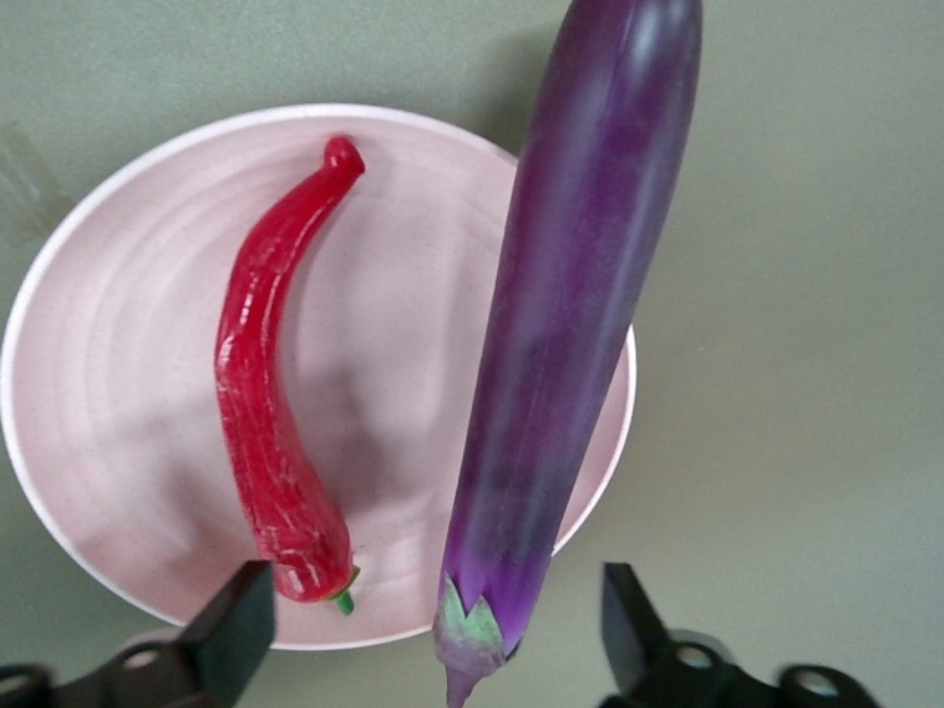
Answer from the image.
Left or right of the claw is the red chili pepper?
left

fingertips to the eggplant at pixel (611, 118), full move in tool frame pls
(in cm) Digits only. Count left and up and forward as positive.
-4, +11, -4

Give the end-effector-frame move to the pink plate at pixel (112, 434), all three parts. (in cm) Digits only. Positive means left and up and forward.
+11, +4, +2

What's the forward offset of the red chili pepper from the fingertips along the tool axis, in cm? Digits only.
3

